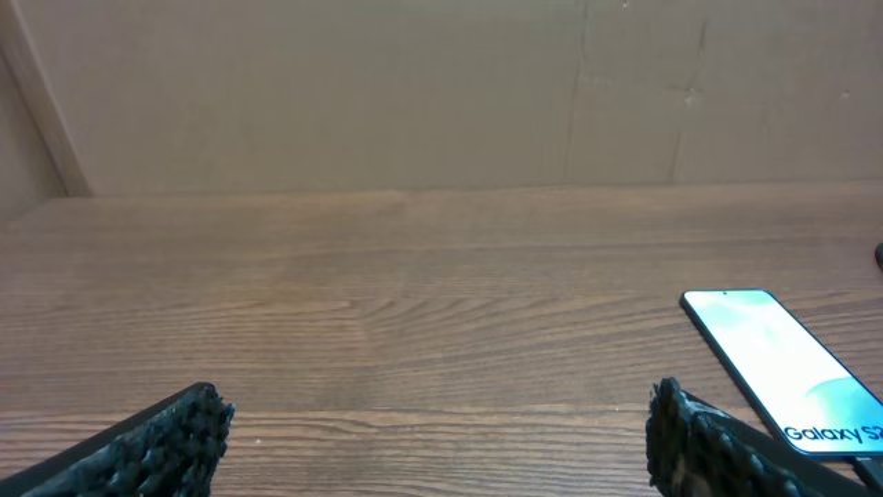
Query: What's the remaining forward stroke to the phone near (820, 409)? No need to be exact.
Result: 14 cm
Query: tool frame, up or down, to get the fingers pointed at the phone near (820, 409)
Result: Down
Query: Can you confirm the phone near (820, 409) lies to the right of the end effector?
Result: Yes
